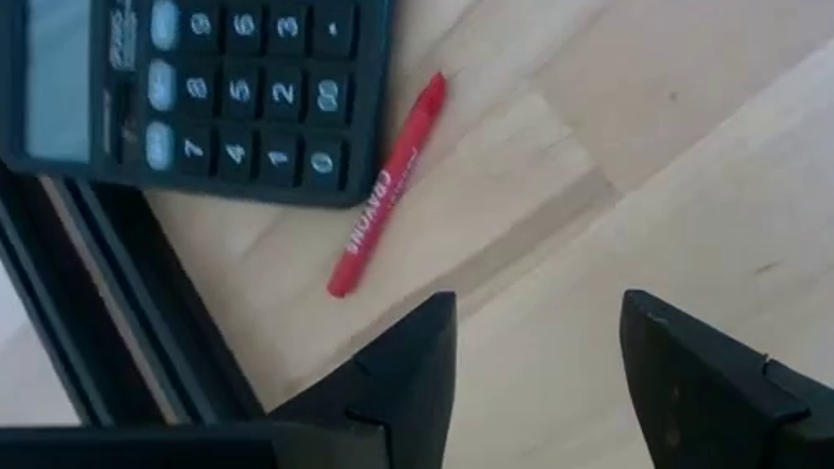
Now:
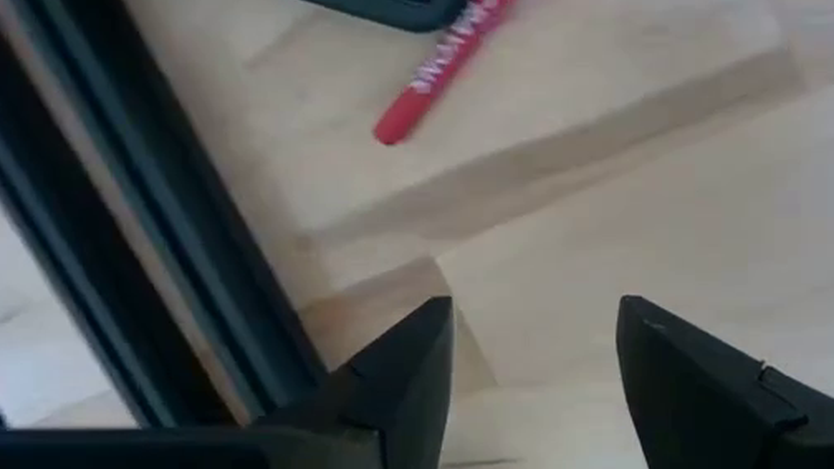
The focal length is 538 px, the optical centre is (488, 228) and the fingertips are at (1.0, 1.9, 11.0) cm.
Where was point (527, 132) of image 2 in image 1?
[435, 270]
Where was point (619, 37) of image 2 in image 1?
[484, 185]
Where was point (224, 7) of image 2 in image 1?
[221, 222]
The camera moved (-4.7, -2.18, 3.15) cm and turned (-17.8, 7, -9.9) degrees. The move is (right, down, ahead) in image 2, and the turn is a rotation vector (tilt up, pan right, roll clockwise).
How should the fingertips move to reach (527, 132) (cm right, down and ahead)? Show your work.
Same point in image 1: (435, 270)
Lens distortion: small
With the camera's turn undone = (435, 270) rotated by (17.8, -7, 9.9) degrees = (373, 84)
Parallax in x = 373 - 527 = -154 px
Pixels from centre = 373 - 488 = -115 px
Depth = (focal length * move right - pixels from centre * move ahead) / parallax = (538 * (-4.7) - (-115) * 3.15) / (-154) = (-2528.6 - (-362.25)) / (-154) = -2166.35 / (-154) = 14.1 cm
Right of the camera = (x - centre x) * depth / focal length = (527 - 488) * 14.1 / 538 = 1.0 cm
Down from the camera = (y - centre y) * depth / focal length = (132 - 228) * 14.1 / 538 = -2.5 cm
From the fingertips = (right, down, depth) - fingertips = (1.0, -2.5, 14.1) - (1.0, 1.9, 11.0) = (0.0, -4.4, 3.1) cm
Between the fingers? no
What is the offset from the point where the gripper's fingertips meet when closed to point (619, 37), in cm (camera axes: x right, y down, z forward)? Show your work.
Same point in image 1: (484, 185)
Lens distortion: small
With the camera's turn undone = (484, 185) rotated by (17.8, -7, 9.9) degrees = (438, 0)
Parallax in x = 438 - 619 = -181 px
Pixels from centre = 438 - 488 = -50 px
Depth = (focal length * move right - pixels from centre * move ahead) / parallax = (538 * (-4.7) - (-50) * 3.15) / (-181) = (-2528.6 - (-157.5)) / (-181) = -2371.1 / (-181) = 13.1 cm
Right of the camera = (x - centre x) * depth / focal length = (619 - 488) * 13.1 / 538 = 3.2 cm
Down from the camera = (y - centre y) * depth / focal length = (37 - 228) * 13.1 / 538 = -4.7 cm
From the fingertips = (right, down, depth) - fingertips = (3.2, -4.7, 13.1) - (1.0, 1.9, 11.0) = (2.2, -6.6, 2.1) cm
Between the fingers? no
